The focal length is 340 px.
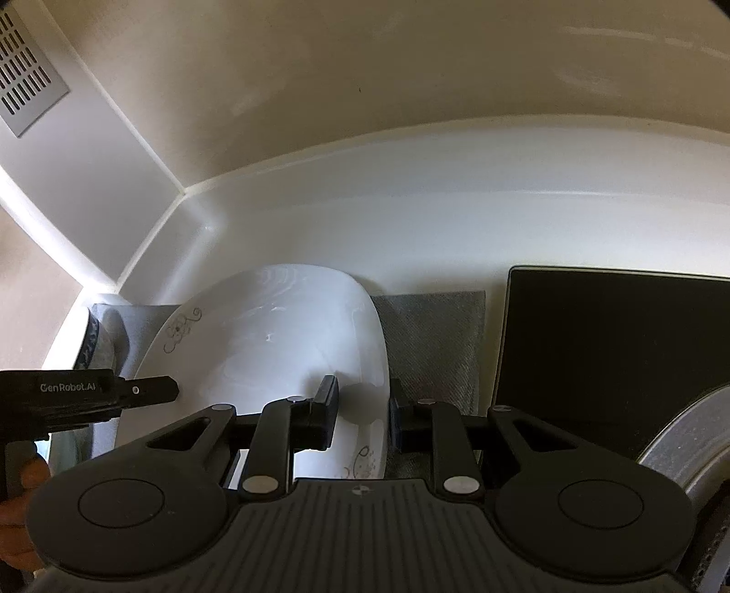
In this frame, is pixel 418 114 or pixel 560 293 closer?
pixel 560 293

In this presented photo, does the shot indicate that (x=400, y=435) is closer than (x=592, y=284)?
Yes

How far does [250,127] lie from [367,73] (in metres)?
0.122

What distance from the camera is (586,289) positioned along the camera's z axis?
147 millimetres

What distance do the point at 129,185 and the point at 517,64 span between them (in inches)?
15.15

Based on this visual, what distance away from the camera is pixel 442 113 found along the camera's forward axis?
203 mm

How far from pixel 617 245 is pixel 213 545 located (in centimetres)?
21.6

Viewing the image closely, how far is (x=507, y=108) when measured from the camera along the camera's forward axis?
18.2 cm

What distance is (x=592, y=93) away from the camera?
0.146 metres

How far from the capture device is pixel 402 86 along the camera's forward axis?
0.197m

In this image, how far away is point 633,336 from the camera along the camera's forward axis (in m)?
0.122

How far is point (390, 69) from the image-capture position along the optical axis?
0.619ft

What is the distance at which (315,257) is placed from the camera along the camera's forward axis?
254mm

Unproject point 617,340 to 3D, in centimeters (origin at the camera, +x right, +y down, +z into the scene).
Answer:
(12.1, 1.7, 12.5)

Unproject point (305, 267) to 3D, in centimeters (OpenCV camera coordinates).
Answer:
(-3.0, -2.1, 19.0)

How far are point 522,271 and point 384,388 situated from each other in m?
0.102

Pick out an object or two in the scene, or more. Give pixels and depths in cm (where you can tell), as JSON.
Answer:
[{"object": "black cooktop", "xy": [616, 356], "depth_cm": 12.2}, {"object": "mat", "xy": [434, 338], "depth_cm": 16.7}, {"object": "grey pan", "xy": [694, 438]}]

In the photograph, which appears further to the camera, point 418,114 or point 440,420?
point 418,114
